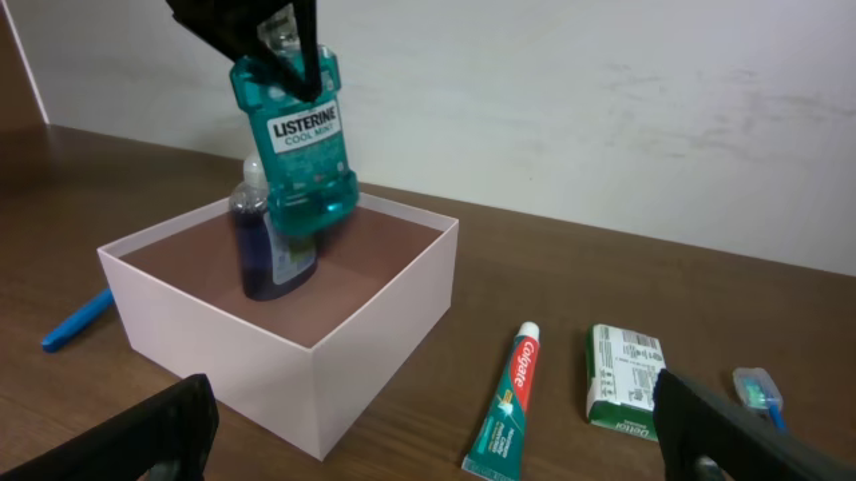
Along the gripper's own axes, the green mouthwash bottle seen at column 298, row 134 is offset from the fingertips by 9.1 centimetres left, 1.1 centimetres up and 24.1 centimetres forward.
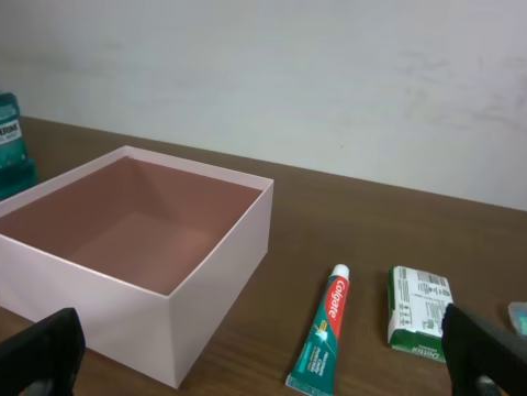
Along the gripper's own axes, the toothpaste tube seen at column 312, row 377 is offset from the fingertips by 4.3 centimetres right, 16.1 centimetres down and 11.3 centimetres forward.
